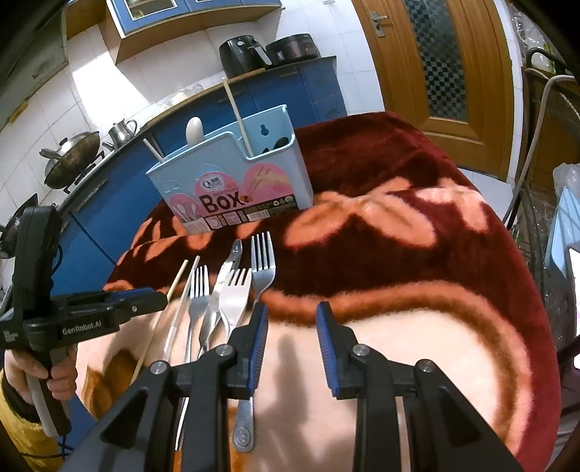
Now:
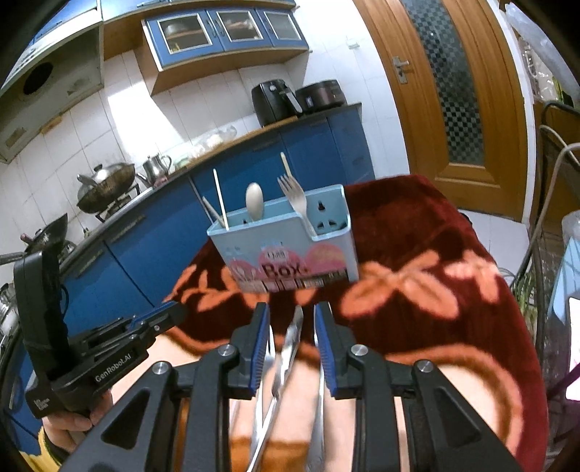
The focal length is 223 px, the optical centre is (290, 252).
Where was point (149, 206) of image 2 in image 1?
[111, 169]
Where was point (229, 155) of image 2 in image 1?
[192, 110]
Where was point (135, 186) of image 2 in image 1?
[100, 154]
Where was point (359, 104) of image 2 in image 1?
[333, 57]
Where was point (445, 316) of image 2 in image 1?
[419, 244]
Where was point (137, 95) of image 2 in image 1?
[102, 66]
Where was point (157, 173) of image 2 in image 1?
[123, 139]
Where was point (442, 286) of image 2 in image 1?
[413, 210]
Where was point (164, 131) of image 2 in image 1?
[129, 97]
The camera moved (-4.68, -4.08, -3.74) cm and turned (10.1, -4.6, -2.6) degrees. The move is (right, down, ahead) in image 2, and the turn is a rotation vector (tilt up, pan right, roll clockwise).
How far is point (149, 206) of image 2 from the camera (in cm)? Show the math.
Same point in image 1: (111, 169)
Lens distortion: too large to triangulate
Depth by eye ≈ 63.1 cm
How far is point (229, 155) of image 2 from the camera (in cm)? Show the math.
Same point in image 1: (192, 110)
Lens distortion: too large to triangulate
Depth by eye ≈ 78.7 cm
